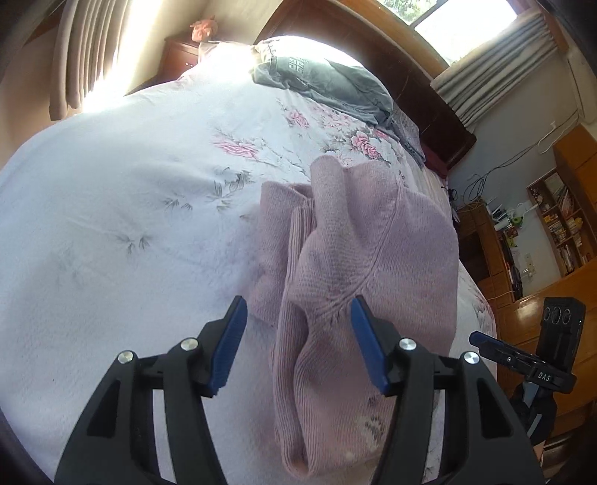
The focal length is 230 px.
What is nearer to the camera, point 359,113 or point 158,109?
point 158,109

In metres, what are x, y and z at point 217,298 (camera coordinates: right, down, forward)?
(-0.076, 0.049, 0.199)

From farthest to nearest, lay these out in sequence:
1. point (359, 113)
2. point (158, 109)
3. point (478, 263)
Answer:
1. point (478, 263)
2. point (359, 113)
3. point (158, 109)

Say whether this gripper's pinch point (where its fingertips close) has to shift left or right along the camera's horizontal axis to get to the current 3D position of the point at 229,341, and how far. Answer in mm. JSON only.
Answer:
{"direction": "left", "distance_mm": 29}

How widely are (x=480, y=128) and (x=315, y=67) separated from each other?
158.5cm

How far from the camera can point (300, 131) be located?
0.685 meters

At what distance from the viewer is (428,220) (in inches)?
8.08

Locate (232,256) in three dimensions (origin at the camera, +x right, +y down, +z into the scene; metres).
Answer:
(-0.068, 0.012, 0.225)

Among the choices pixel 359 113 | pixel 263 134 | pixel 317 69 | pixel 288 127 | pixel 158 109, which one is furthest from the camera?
pixel 359 113

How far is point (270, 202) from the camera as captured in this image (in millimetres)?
230

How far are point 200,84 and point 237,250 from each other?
23.76 inches

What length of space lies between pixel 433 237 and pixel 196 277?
23.6cm

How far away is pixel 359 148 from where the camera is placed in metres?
0.823

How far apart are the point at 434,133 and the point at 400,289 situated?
180.8cm

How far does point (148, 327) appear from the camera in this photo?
0.509ft

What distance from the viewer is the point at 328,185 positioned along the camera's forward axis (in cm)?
20.9

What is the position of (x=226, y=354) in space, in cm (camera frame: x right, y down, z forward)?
(-2.9, 4.3, 7.9)

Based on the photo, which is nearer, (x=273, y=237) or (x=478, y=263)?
(x=273, y=237)

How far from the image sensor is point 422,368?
61mm

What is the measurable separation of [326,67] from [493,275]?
7.029 ft

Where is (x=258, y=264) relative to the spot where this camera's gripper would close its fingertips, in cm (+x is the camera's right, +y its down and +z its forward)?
(-4.0, -1.5, 9.3)

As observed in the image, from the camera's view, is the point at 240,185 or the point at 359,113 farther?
the point at 359,113

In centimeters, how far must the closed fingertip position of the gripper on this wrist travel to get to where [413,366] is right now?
7.8

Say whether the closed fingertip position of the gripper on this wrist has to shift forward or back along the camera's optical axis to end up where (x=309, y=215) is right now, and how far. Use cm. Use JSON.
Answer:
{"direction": "forward", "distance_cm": 8.2}

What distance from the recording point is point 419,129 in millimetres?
1412

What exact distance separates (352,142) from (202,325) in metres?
0.848

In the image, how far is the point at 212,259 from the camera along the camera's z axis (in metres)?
0.218
